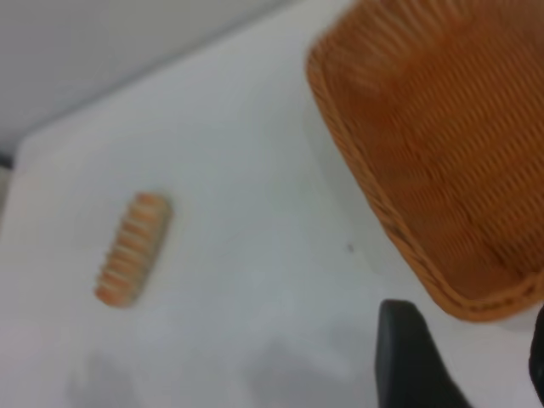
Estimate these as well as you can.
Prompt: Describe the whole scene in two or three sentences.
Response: The camera looks down at a pale tabletop, with an empty-looking brown woven basket on the right, partly cut off by the edge of the photo. A small, ridged, bread-like item lies on the left. Two dark gripper fingers reach in at the bottom right, and the picture is somewhat blurry.

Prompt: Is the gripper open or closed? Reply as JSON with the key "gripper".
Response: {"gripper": "open"}

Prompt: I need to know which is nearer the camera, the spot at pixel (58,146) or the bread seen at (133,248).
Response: the bread seen at (133,248)

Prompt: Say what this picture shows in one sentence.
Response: A black gripper is above a white table that holds a brown woven basket and a ridged, golden-brown item that looks like bread.

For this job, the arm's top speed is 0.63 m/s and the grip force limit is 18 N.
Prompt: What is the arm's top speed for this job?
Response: The arm's top speed is 0.63 m/s.

